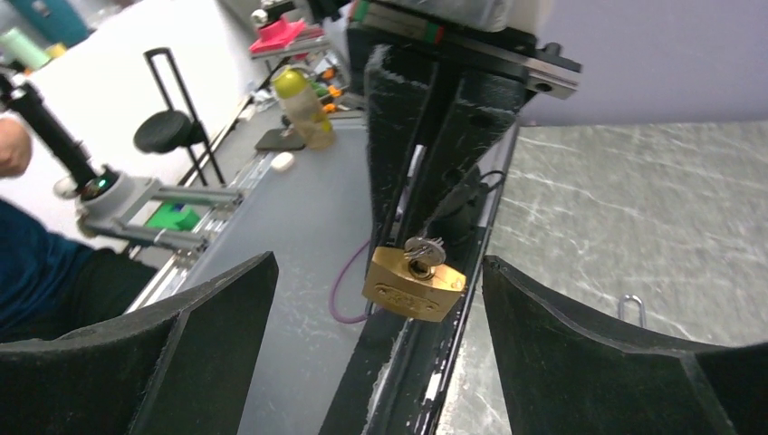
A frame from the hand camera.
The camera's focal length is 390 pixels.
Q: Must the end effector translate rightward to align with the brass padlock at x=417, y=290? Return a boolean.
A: true
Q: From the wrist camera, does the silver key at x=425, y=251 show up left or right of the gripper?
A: right
